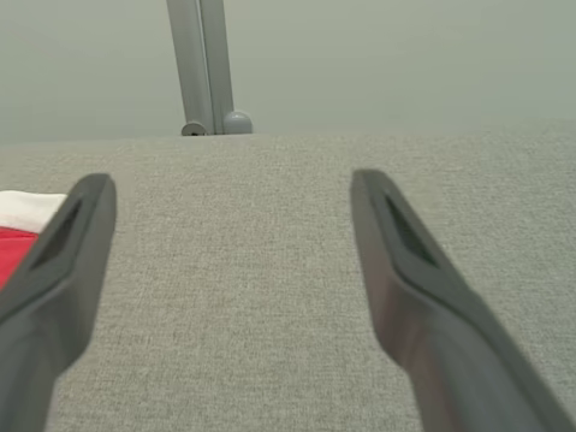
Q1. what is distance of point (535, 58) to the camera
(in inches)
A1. 30.1 inches.

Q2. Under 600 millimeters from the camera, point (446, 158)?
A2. Yes.

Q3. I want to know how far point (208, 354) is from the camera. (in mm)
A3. 285 millimeters.

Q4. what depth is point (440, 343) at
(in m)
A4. 0.079 meters.

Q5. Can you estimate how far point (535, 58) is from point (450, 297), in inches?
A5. 30.2 inches.

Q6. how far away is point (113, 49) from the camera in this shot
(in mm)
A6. 749 millimeters.

